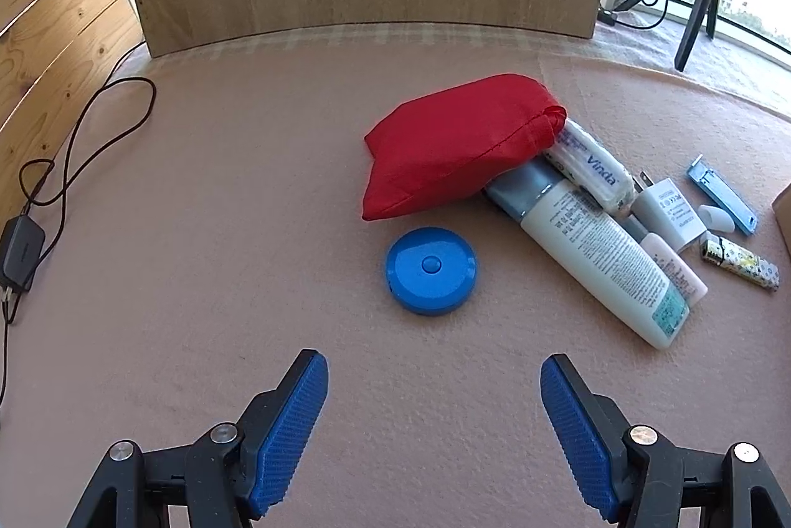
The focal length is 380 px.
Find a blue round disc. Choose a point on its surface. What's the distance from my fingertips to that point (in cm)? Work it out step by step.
Where the fingertips would meet: pixel (434, 354), depth ≈ 13.1 cm
Blue round disc: pixel (430, 268), depth ≈ 20.5 cm
Ahead = object depth - fingertip depth = 20.5 - 13.1 = 7.4 cm
Right of the fingertips ≈ -0.2 cm
Down from the fingertips ≈ -2.7 cm
Straight-line distance = sqrt(ahead^2 + right^2 + down^2) = sqrt(7.4^2 + (-0.2)^2 + (-2.7)^2) = 7.9 cm
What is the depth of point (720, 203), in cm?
23.9
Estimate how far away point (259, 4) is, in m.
0.33
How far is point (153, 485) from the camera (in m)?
0.06
